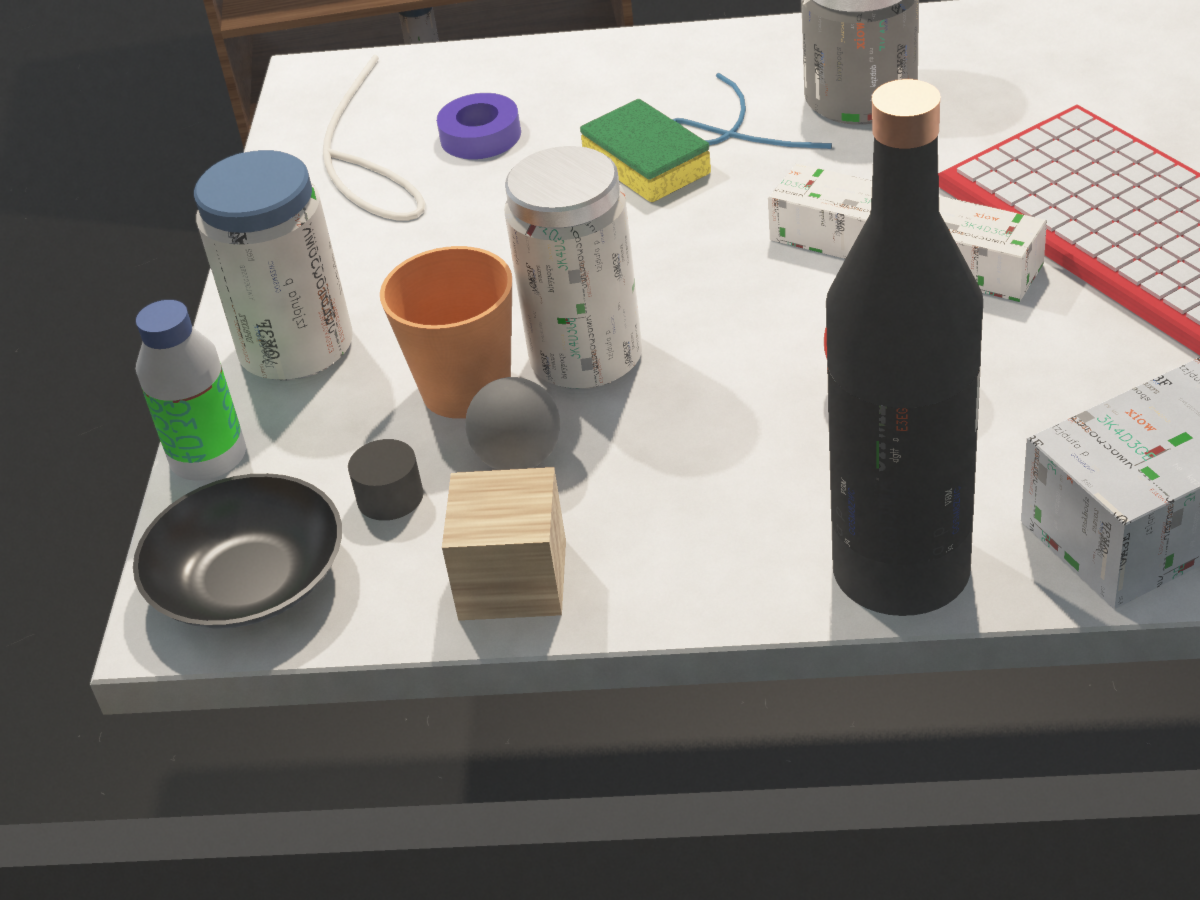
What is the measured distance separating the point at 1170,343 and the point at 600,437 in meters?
0.356

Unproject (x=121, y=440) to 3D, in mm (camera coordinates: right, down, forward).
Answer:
(-573, -11, 2220)

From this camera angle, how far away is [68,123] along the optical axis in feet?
9.106

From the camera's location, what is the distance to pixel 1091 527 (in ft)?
3.199

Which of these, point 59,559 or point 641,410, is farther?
point 59,559

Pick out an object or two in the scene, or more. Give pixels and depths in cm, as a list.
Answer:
- block (505, 544): 98.9 cm
- cup (445, 299): 117.0 cm

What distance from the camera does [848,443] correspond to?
93.5 cm

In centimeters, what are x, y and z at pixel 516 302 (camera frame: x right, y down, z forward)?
(-5.6, -9.9, 123.9)

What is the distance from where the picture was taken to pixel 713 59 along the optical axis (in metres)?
1.441

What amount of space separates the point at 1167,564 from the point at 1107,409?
9.0 centimetres

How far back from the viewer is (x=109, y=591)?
2.032m

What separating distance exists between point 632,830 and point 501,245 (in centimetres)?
66.2

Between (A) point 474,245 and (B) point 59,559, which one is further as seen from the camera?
(B) point 59,559

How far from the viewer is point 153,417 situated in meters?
1.118

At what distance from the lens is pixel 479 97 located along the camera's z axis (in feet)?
4.590

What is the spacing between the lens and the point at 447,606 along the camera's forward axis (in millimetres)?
1040

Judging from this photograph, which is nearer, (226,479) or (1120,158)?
(226,479)

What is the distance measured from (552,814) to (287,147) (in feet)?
2.708
